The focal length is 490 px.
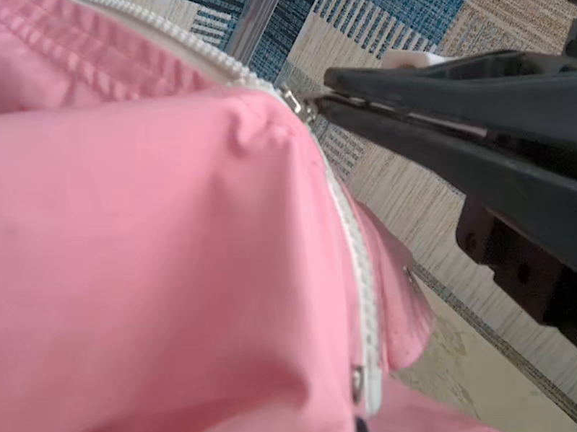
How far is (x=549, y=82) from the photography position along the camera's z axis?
10.7 cm

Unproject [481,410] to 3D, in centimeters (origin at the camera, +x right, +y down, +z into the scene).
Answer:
(18.9, 17.6, 47.3)

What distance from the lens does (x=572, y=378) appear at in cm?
59.9

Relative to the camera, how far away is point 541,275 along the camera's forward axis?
0.151 m

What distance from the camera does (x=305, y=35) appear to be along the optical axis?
767mm

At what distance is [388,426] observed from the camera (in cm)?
37.3

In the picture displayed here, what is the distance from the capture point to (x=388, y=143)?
0.378ft

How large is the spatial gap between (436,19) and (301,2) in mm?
232

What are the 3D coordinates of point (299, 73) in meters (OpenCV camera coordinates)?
(0.019, -0.222, 0.783)

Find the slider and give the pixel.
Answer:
[296, 102]

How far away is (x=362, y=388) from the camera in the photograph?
9.3 cm

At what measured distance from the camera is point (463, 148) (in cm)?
11.4
